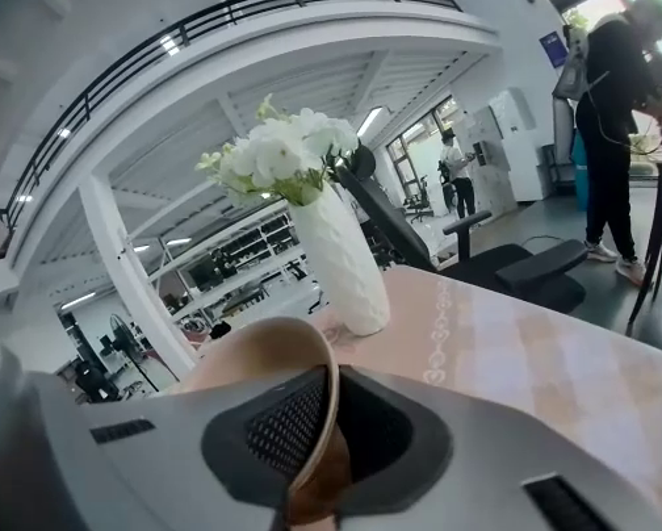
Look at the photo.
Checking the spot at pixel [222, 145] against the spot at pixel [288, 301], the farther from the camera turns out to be the spot at pixel [222, 145].
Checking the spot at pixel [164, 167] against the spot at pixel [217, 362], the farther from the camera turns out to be the spot at pixel [164, 167].
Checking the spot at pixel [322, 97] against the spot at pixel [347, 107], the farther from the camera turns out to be the spot at pixel [347, 107].
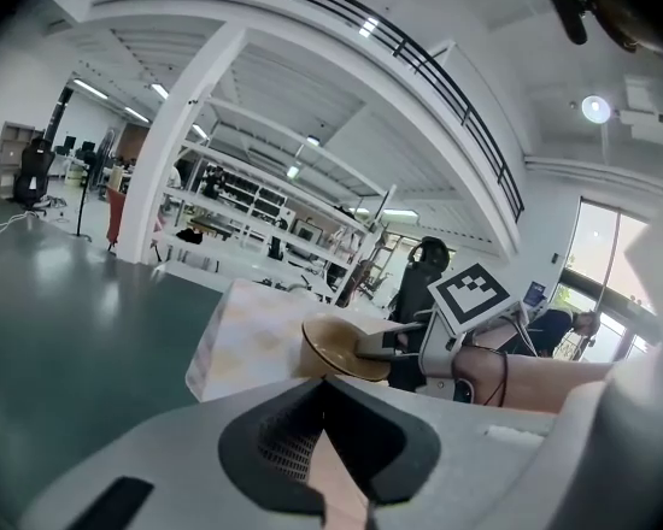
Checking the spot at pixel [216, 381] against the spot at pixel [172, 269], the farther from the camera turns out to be the spot at pixel [172, 269].
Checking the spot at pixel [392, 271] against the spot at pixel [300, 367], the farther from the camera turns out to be the spot at pixel [392, 271].
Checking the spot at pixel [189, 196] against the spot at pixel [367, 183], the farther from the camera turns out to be the spot at pixel [367, 183].
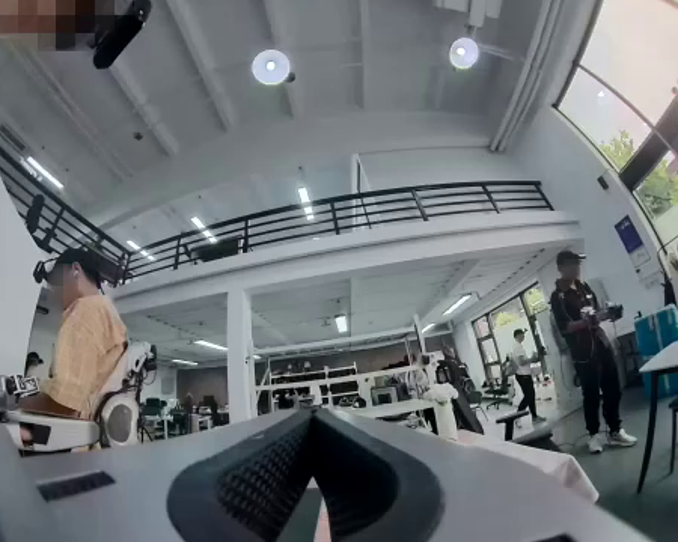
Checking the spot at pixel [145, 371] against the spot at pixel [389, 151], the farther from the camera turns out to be the spot at pixel [389, 151].
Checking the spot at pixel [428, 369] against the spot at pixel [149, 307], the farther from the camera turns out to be the spot at pixel [149, 307].
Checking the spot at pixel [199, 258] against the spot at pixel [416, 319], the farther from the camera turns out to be the spot at pixel [199, 258].
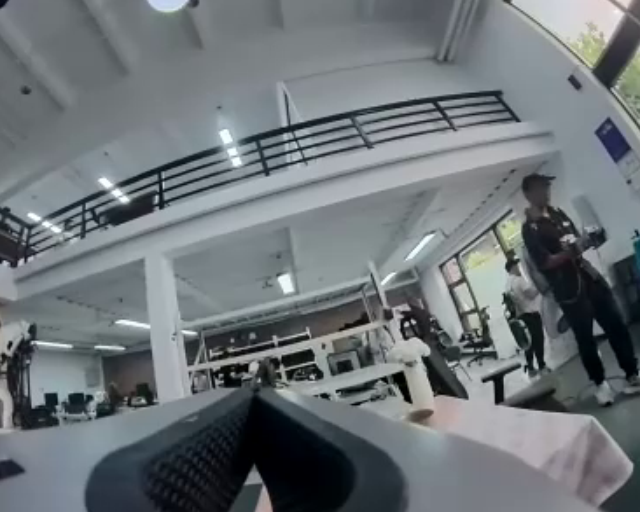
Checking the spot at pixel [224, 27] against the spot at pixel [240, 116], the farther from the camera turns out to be the spot at pixel [240, 116].
